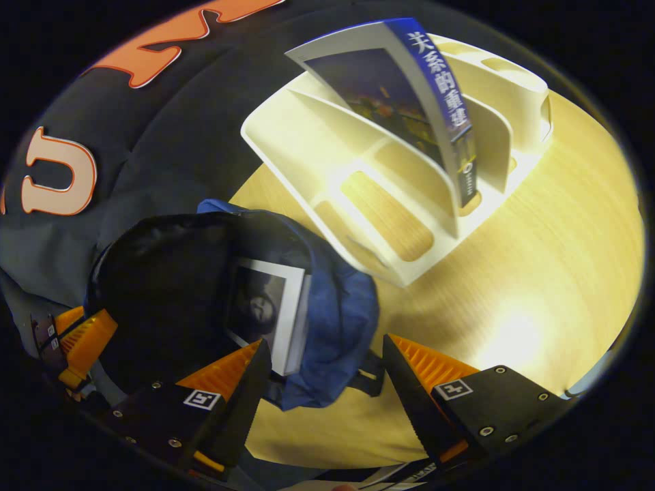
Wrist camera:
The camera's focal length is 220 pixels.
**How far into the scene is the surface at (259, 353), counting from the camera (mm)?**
119

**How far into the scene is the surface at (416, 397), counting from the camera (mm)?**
70

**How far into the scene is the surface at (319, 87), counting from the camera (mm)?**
203

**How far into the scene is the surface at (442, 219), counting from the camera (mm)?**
247

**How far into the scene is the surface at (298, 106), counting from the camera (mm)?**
214

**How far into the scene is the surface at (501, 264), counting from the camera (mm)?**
192

